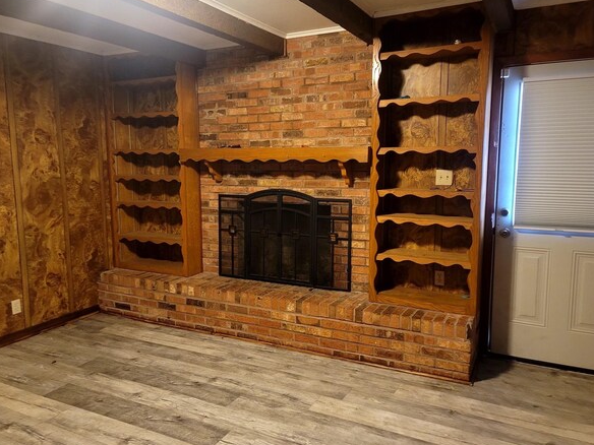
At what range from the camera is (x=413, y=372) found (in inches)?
116

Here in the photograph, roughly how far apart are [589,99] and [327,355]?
2386 mm

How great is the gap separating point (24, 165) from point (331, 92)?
8.13 feet

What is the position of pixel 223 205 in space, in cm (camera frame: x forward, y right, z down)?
(390, -65, -15)

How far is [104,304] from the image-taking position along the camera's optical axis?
13.5ft

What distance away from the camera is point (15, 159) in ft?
11.2

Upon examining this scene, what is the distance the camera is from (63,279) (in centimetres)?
384

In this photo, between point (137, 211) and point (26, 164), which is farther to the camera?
point (137, 211)

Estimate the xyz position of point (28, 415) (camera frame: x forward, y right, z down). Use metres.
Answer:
(2.47, -1.50, 1.08)

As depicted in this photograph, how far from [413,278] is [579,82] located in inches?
65.5

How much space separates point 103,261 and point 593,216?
399cm

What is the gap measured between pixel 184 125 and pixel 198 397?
2.23 m

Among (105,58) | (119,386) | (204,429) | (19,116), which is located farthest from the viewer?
(105,58)

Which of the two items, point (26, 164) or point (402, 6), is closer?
point (402, 6)

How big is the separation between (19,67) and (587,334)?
4502mm

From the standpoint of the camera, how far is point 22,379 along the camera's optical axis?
2.87 metres

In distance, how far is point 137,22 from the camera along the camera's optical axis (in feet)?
10.0

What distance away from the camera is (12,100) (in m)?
3.36

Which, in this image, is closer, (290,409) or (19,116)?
(290,409)

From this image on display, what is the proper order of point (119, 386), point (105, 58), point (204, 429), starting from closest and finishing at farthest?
1. point (204, 429)
2. point (119, 386)
3. point (105, 58)

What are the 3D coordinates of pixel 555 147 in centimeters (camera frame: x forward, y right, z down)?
(290, 167, -48)

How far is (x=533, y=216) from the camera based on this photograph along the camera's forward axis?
301 cm

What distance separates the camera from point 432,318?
9.48ft
